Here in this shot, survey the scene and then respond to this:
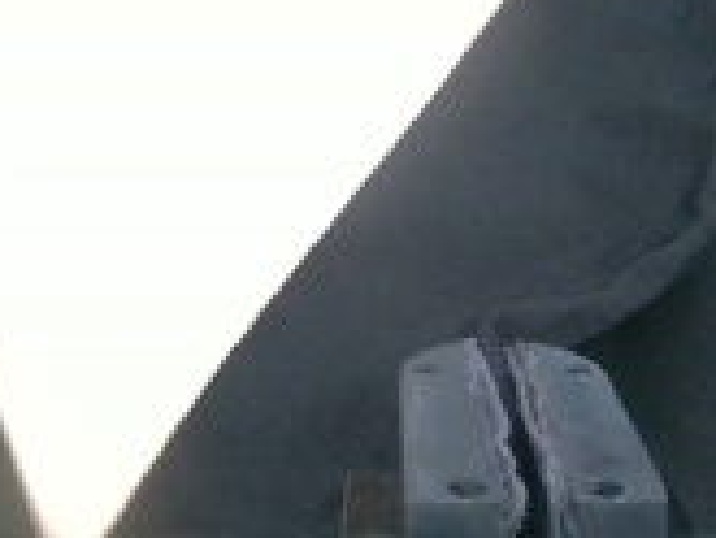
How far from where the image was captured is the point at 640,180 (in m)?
0.167

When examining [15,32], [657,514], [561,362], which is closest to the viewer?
[657,514]

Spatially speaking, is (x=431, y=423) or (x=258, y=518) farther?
(x=258, y=518)

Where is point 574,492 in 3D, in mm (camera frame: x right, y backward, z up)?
(18, -78, -19)

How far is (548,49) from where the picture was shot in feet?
0.608

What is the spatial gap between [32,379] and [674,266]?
0.109 meters

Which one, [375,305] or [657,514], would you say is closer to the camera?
[657,514]

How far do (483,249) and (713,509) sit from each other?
0.058 m

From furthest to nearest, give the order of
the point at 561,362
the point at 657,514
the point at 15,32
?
the point at 15,32
the point at 561,362
the point at 657,514

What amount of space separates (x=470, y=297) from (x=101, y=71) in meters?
0.099

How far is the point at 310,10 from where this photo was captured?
0.679ft

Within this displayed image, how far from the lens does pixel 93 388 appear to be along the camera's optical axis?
0.162 meters

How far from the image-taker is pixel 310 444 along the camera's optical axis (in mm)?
142

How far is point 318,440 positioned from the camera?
0.466 feet

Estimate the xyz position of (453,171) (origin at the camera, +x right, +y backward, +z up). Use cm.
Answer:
(1.8, -17.3, 1.7)

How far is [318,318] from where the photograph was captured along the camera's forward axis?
0.516 feet

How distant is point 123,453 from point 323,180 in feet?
0.209

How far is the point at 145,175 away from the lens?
0.615ft

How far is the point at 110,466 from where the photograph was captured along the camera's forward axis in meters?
0.147

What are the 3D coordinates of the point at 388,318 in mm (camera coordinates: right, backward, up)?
(5, -154, -8)

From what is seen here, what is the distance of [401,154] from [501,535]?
11.1 cm

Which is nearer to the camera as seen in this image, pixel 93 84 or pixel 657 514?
pixel 657 514

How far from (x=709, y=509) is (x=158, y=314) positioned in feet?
0.319
